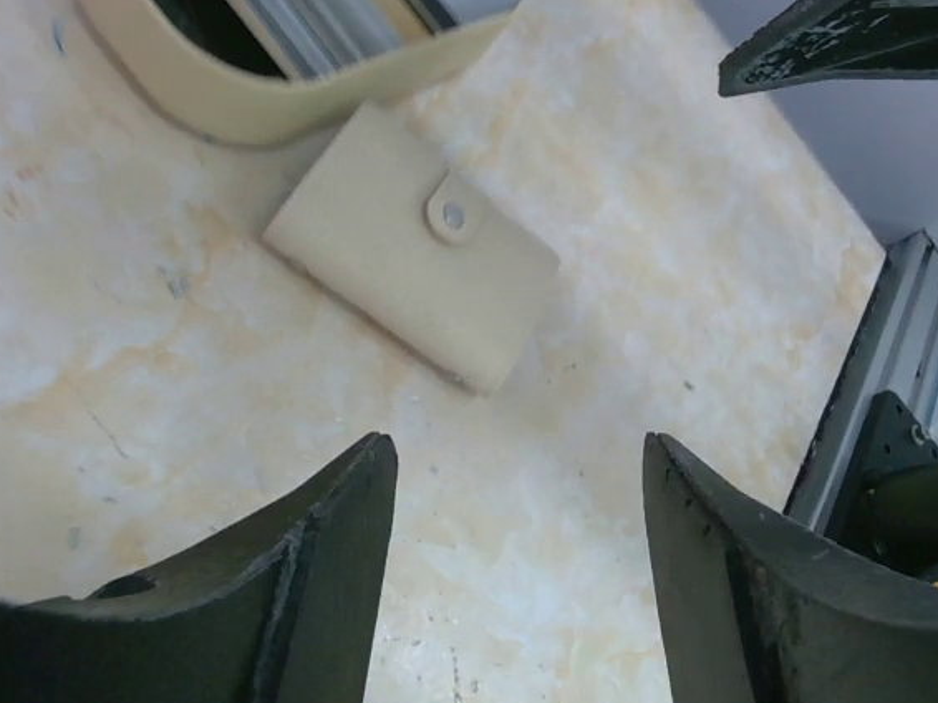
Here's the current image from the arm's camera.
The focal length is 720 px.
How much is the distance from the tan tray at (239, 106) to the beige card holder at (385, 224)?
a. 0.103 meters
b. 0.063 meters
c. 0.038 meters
b
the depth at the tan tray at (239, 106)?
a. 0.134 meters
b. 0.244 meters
b
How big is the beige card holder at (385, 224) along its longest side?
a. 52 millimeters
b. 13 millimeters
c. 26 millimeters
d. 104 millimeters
d
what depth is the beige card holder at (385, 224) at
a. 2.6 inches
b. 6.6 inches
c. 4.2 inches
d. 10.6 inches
d
